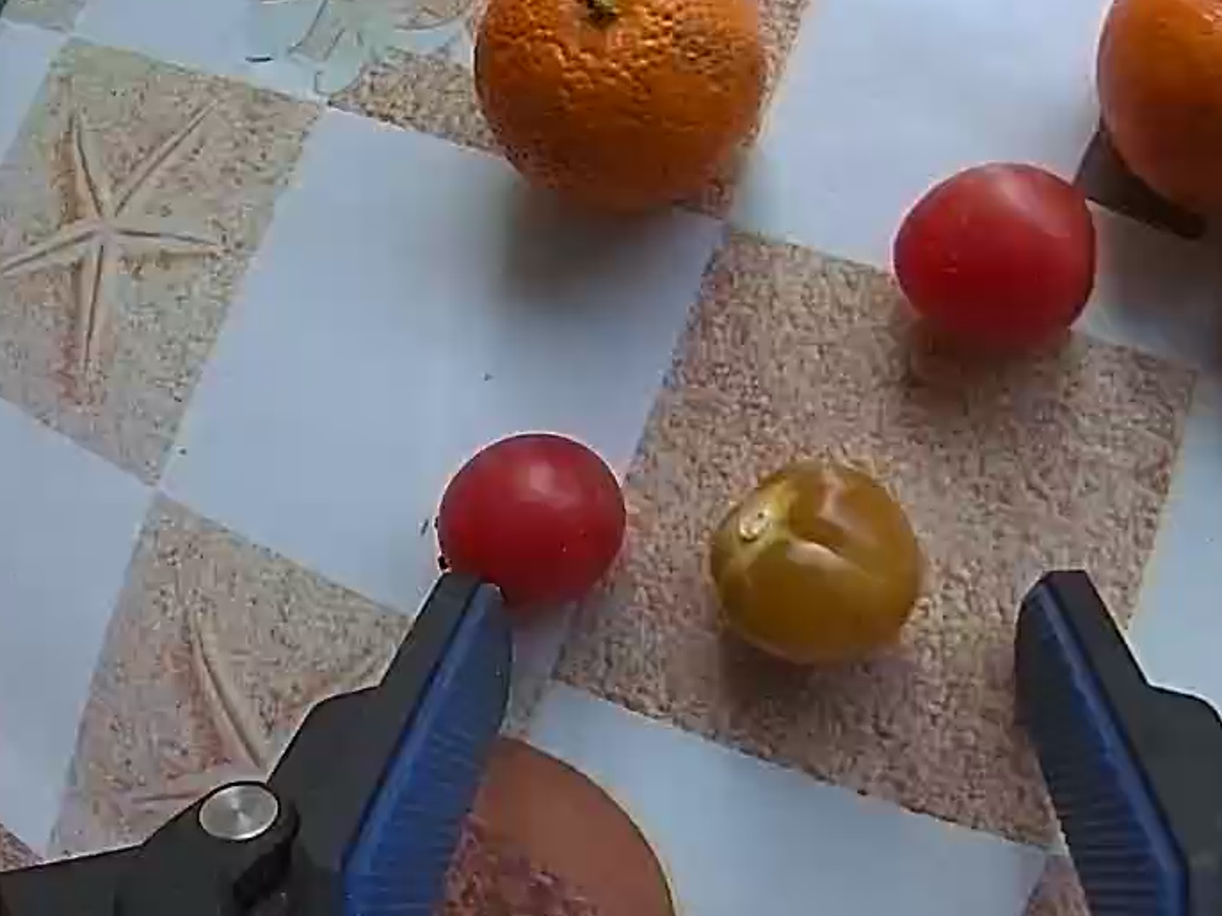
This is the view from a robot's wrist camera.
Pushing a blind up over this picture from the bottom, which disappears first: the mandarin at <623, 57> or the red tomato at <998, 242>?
the red tomato
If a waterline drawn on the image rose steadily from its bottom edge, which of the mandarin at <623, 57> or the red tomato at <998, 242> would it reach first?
the red tomato
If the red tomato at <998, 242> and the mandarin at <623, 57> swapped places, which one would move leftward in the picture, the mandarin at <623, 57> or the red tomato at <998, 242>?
the red tomato
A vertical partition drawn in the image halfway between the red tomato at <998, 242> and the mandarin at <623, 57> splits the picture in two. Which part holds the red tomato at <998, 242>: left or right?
right
